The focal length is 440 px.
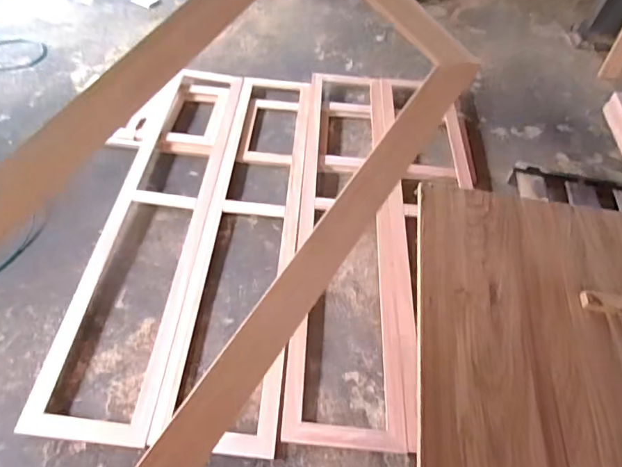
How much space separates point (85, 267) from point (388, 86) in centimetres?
172.8

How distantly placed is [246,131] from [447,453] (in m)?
1.86

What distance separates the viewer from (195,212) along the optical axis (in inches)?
71.44

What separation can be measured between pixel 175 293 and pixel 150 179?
60.2 cm

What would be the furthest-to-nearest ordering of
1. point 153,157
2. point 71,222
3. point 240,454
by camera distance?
1. point 153,157
2. point 71,222
3. point 240,454

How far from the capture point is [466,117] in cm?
235.5

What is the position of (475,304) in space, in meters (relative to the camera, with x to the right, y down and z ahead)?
(0.246, 0.108, 0.673)

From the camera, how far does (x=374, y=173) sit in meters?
0.66

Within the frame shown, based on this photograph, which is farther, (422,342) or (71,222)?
(71,222)

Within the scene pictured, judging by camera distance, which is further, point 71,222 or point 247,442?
point 71,222

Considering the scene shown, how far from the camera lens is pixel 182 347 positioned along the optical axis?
1478 millimetres

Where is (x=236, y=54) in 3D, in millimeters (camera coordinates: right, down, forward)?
(-448, -1071, 2609)

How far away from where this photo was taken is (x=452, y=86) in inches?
28.37

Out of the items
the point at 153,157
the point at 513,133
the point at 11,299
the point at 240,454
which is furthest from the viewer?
the point at 513,133

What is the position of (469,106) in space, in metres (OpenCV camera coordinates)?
(0.858, -0.690, 2.442)

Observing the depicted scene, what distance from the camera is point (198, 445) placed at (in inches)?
19.20

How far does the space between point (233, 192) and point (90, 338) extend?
893mm

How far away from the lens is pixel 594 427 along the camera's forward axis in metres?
0.57

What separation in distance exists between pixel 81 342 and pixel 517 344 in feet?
4.47

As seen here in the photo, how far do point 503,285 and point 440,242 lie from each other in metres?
0.12

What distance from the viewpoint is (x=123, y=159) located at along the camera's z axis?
78.50 inches

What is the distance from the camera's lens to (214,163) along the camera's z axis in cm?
197.7

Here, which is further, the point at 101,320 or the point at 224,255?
the point at 224,255
